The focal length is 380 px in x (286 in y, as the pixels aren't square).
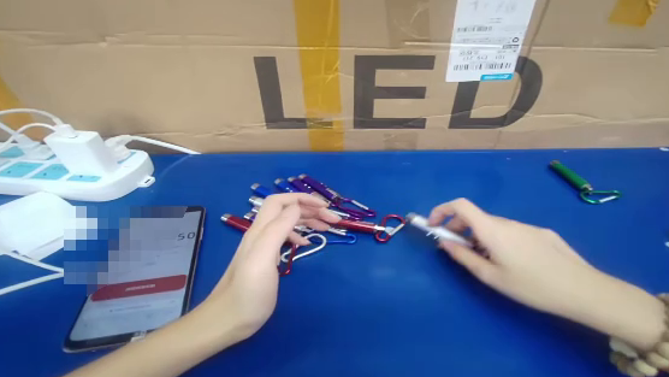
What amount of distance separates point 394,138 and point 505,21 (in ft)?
0.690

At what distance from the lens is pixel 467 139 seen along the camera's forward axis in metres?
0.486

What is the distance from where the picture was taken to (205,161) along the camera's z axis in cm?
51.1

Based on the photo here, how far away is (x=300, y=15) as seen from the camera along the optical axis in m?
0.361

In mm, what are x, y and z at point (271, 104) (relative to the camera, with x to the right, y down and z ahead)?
(-75, -137, 453)

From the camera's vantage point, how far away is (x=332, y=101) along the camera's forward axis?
0.444m

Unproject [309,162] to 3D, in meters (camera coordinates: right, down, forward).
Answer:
(-0.032, -0.049, 0.517)

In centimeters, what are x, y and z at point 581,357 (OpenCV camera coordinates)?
(16.0, 14.2, 25.4)

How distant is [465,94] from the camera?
17.09 inches

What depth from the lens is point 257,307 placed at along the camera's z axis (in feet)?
0.764

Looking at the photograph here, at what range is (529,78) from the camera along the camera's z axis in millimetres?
414

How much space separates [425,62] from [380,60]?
0.050m

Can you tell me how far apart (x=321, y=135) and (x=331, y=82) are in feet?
0.318

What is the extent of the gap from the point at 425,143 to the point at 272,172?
21.2 cm

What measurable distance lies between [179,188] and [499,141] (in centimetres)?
43.6

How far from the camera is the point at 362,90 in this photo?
0.435 meters

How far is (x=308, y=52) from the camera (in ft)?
1.299
